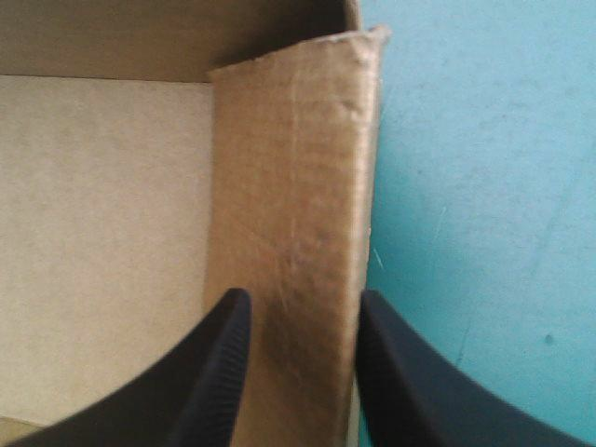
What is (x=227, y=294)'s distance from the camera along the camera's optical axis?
113mm

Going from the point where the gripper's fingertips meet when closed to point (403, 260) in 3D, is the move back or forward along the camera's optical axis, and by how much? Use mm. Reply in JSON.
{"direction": "forward", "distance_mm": 78}

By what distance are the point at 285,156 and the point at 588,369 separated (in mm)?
159

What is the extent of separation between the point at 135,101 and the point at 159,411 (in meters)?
0.174

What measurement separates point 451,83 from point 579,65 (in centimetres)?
4.9

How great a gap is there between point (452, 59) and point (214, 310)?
147 millimetres

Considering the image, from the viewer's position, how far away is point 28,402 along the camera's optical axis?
235 millimetres

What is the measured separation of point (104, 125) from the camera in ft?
0.715

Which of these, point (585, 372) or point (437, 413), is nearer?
point (437, 413)

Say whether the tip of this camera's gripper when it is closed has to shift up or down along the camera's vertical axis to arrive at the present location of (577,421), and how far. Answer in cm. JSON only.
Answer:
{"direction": "down", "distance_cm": 5.9}

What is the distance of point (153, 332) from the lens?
22.0 centimetres

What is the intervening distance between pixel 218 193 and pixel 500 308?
0.128 m

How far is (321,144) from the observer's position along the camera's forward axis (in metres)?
0.108

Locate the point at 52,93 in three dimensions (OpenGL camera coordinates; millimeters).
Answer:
(-116, 51, -220)

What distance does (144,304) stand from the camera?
0.220 m

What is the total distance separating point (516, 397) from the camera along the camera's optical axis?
19.5 centimetres

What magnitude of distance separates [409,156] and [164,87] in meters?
0.114

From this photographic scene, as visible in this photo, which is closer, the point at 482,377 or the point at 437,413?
the point at 437,413

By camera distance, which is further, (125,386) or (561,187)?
(561,187)

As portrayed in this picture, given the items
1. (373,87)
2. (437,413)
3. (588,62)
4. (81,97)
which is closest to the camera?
(437,413)

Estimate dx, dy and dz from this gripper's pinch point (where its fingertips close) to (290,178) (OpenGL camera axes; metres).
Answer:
(-0.003, 0.038, -0.002)

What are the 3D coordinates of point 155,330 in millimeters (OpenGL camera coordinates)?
(-67, -61, -220)

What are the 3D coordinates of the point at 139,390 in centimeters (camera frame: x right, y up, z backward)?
(-2.5, -3.0, -7.4)

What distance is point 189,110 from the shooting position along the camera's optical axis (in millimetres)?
210

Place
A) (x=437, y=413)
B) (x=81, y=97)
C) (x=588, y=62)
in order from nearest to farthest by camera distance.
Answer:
(x=437, y=413)
(x=588, y=62)
(x=81, y=97)

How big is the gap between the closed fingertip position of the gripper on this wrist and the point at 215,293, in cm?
8.3

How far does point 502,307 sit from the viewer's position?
0.194 metres
